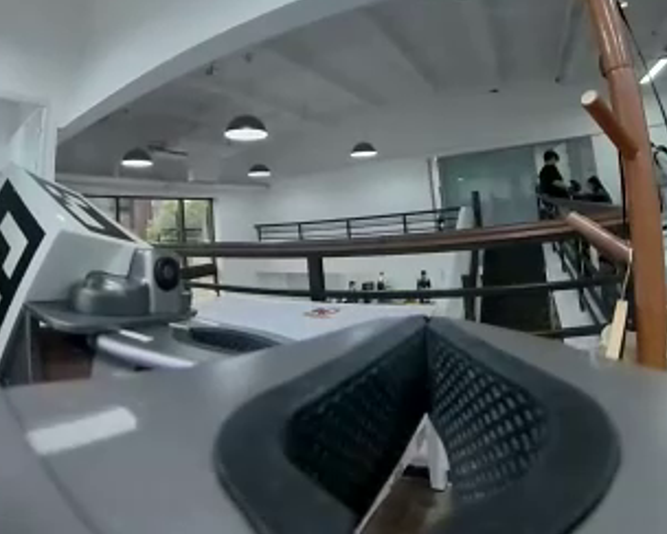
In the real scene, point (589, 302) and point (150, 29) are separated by three hundred seventy-three centimetres, point to point.
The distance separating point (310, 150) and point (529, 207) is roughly four hundred eighteen centimetres.
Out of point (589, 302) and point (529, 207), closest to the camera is point (589, 302).
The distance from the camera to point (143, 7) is one hundred ninety-five centimetres.
